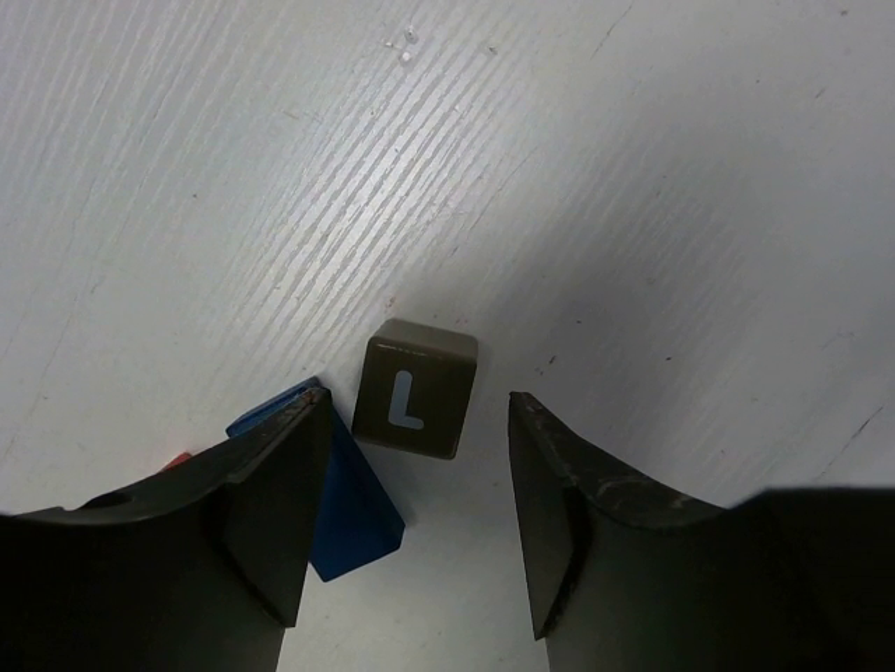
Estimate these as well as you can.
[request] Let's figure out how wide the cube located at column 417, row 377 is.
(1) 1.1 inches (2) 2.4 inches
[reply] (1)
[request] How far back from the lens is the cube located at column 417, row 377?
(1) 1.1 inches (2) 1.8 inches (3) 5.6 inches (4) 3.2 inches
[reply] (3)
